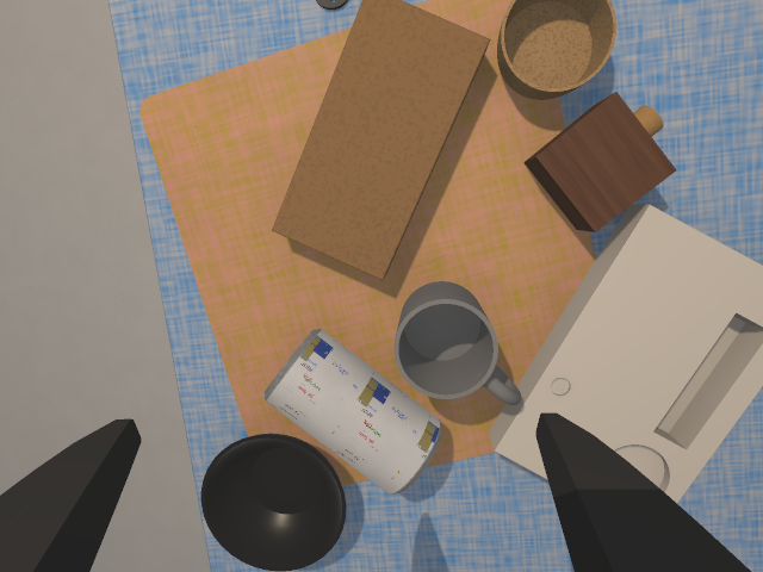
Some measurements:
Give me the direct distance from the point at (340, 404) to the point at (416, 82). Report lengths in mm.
approximately 224 millimetres
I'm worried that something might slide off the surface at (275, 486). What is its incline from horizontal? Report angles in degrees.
approximately 0°
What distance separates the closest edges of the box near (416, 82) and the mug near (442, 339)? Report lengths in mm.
approximately 25 millimetres
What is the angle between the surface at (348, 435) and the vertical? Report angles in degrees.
approximately 84°
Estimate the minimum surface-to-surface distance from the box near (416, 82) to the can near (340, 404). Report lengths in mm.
approximately 53 millimetres
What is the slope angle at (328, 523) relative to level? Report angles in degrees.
approximately 58°
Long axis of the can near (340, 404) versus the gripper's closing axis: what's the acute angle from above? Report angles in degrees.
approximately 38°
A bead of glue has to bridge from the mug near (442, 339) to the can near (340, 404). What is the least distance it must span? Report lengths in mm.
approximately 22 millimetres
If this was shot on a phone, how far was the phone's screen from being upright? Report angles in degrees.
approximately 80°
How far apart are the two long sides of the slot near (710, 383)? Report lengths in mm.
approximately 27 millimetres
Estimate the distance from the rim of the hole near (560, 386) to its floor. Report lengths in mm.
approximately 3 millimetres
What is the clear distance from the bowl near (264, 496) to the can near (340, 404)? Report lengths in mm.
approximately 10 millimetres
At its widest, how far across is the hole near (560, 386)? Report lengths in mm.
approximately 14 millimetres
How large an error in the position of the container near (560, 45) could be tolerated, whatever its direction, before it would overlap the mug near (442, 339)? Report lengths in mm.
approximately 142 millimetres
